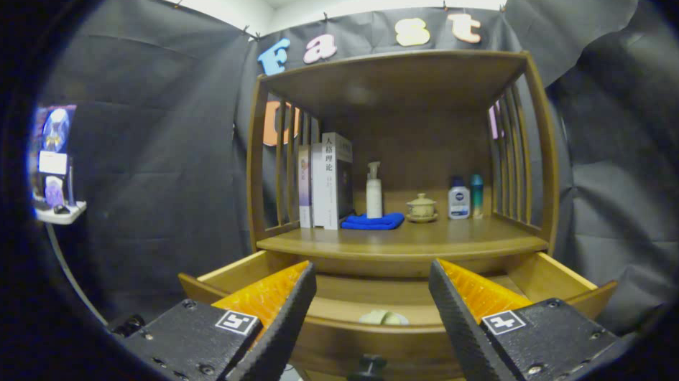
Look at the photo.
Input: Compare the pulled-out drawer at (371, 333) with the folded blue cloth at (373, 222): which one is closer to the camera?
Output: the pulled-out drawer
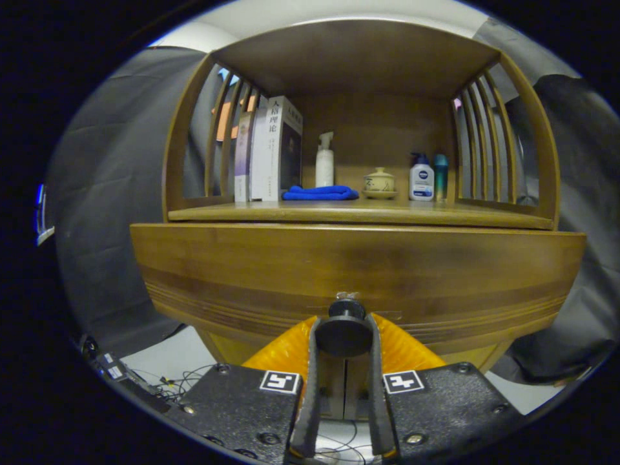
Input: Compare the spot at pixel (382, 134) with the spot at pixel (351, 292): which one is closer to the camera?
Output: the spot at pixel (351, 292)
